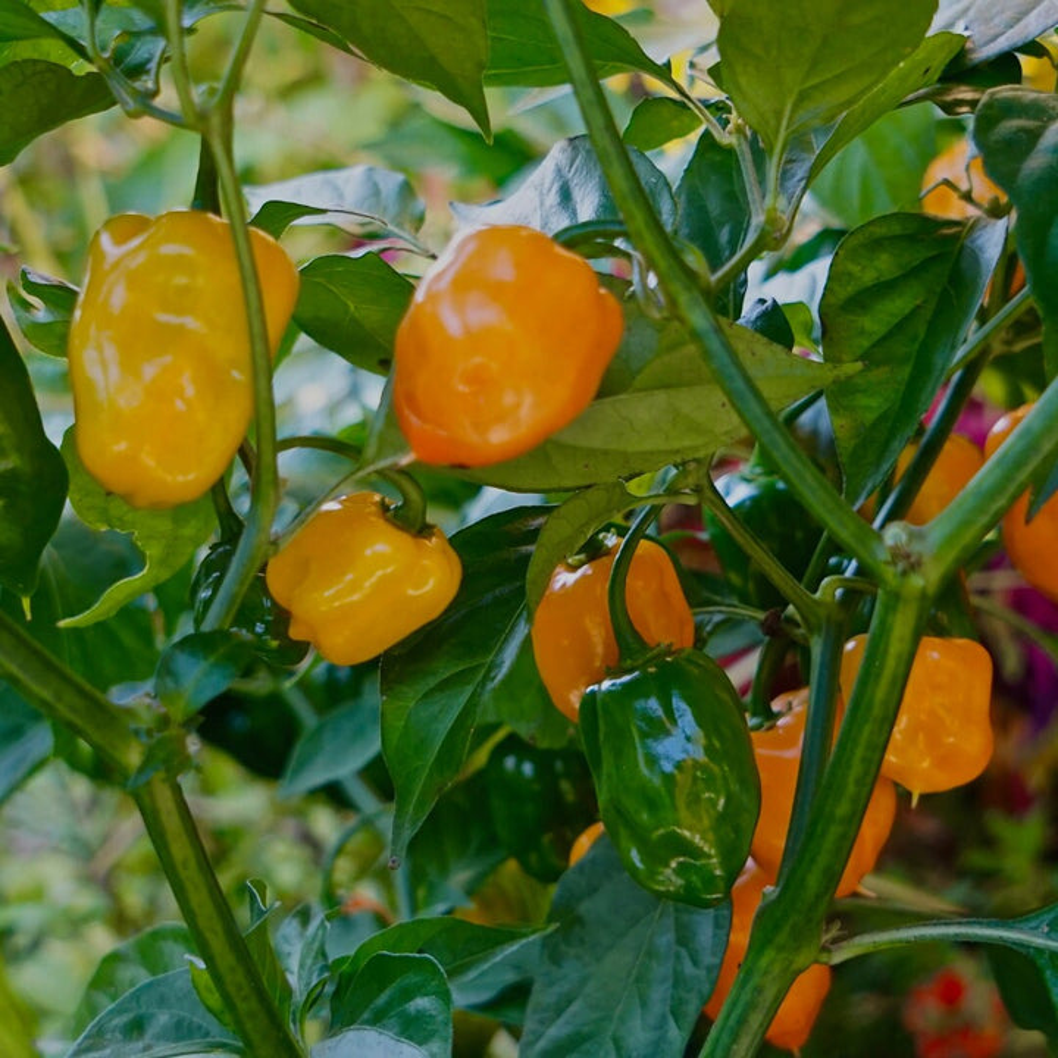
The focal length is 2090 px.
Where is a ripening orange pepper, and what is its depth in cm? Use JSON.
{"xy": [169, 351], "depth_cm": 32.1}
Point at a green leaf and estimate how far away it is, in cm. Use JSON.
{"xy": [657, 410], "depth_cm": 33.9}
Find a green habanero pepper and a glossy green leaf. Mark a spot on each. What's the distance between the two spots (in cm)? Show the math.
Green habanero pepper: at (675, 776), depth ≈ 37.0 cm
Glossy green leaf: at (454, 667), depth ≈ 38.1 cm
Difference in the image plane ≈ 4.4 cm
Depth difference = 38.1 - 37.0 = 1.1 cm
Total distance = sqrt(difference in the image plane^2 + depth difference^2) = sqrt(4.4^2 + 1.1^2) = 4.5 cm
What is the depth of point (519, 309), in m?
0.316
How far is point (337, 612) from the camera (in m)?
0.359
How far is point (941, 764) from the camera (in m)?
0.401
